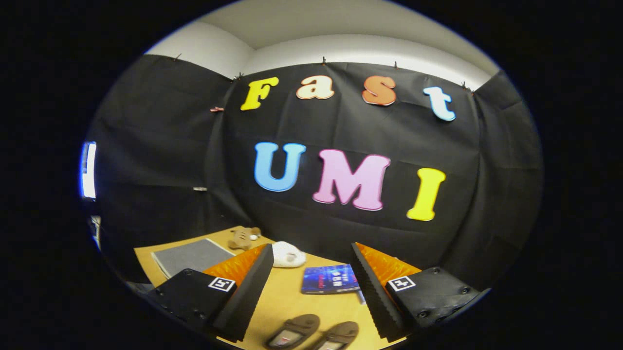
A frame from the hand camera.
Input: Which is farther away in this picture, the small brown plush toy @ (244, 238) or the blue booklet @ (331, 278)?
Output: The small brown plush toy is the farther one.
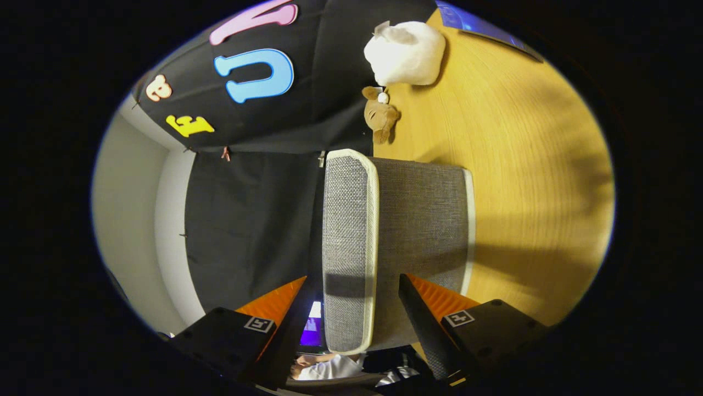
Input: Which is farther away in this picture, the small brown plush toy @ (380, 114) or the spot at pixel (322, 123)?
Output: The spot at pixel (322, 123) is the farther one.
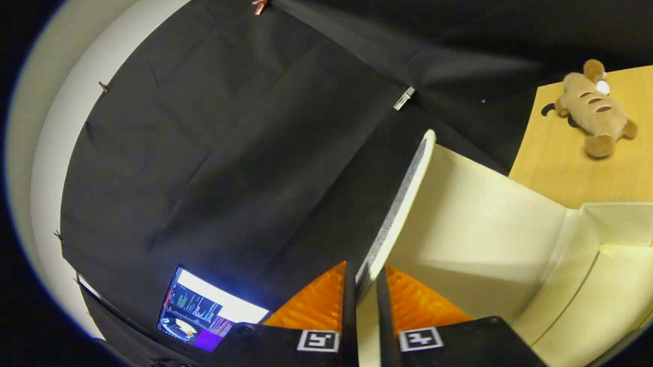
Input: Which is farther away in this picture, the spot at pixel (170, 118) or the lit screen @ (206, 314)?
Output: The spot at pixel (170, 118) is the farther one.
